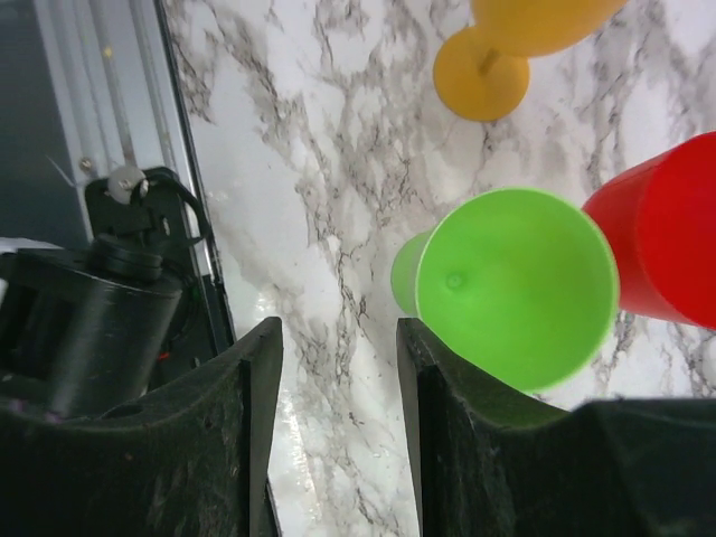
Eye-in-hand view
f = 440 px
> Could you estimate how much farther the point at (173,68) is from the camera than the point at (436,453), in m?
0.25 m
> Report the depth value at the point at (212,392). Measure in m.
0.08 m
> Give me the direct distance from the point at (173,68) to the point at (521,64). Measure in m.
0.27 m
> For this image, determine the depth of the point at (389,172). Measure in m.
0.34 m
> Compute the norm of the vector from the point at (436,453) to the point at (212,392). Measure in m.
0.04 m
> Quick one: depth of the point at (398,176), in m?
0.34 m
